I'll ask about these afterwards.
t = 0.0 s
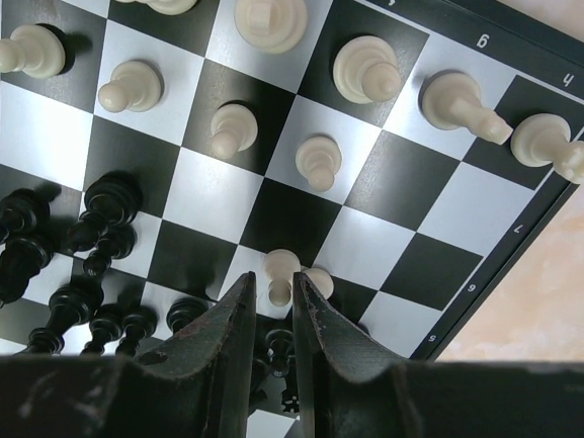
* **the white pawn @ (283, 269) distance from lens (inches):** 6
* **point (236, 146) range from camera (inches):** 5
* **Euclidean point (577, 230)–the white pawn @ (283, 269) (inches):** 5
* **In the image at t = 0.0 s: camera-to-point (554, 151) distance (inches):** 5
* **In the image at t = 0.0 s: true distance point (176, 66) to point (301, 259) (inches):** 3
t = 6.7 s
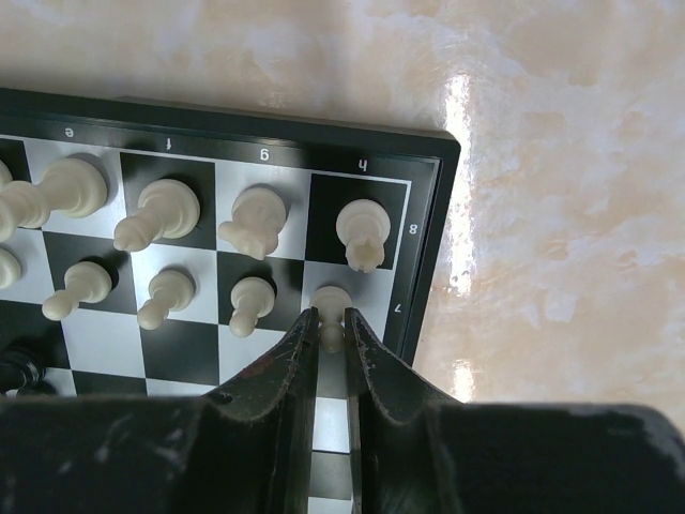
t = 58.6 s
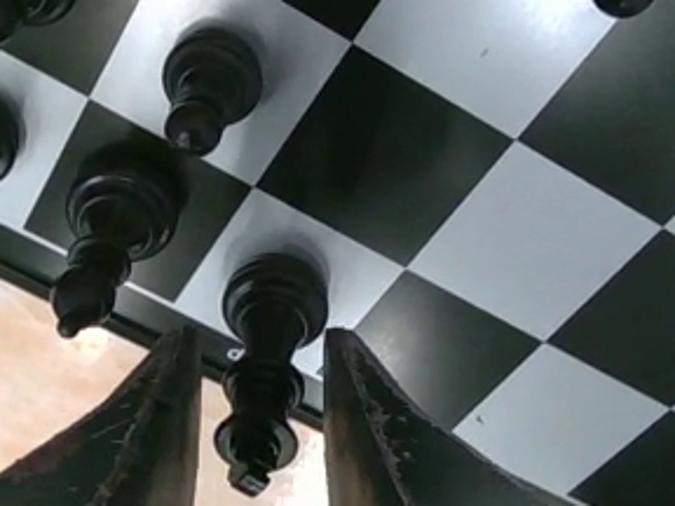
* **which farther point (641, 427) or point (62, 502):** point (641, 427)
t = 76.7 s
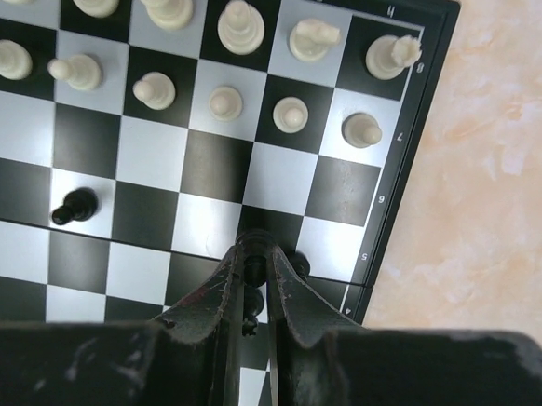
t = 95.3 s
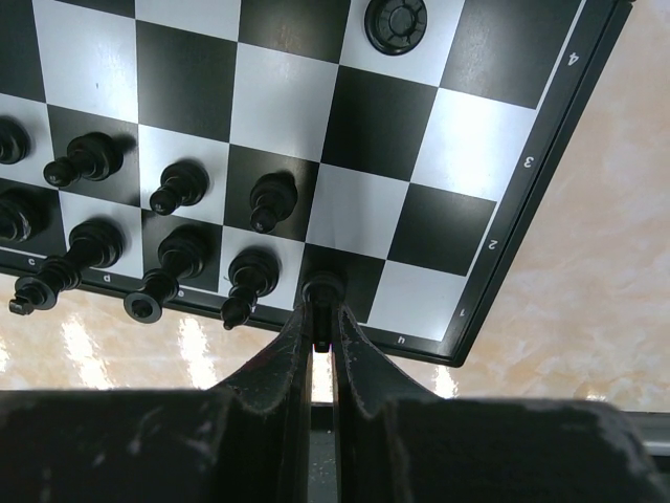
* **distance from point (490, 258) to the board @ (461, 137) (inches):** 2
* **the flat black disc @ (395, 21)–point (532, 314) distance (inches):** 5
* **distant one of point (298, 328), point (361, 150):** point (361, 150)
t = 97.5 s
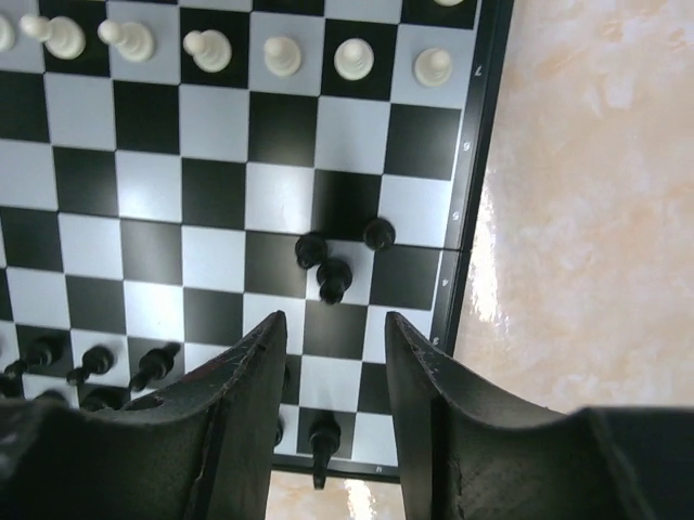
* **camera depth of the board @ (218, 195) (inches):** 8
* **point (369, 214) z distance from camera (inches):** 8
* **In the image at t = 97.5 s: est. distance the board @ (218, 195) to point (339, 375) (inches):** 4
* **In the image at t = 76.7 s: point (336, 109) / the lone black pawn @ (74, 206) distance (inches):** 5
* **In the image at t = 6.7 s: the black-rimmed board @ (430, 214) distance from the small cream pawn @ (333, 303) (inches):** 2
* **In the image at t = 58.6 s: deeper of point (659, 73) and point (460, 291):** point (460, 291)
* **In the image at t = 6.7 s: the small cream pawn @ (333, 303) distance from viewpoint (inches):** 6
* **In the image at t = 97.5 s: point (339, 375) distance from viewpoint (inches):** 9
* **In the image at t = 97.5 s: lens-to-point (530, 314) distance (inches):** 9
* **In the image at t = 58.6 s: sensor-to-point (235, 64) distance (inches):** 5
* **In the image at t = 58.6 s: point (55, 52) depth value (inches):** 6
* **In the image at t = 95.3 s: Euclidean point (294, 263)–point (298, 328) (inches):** 2
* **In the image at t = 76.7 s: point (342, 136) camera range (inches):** 7
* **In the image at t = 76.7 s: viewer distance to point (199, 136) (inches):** 7
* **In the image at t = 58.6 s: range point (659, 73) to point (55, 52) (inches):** 4
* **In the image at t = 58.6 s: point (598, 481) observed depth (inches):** 8
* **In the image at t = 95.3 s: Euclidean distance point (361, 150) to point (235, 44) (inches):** 2
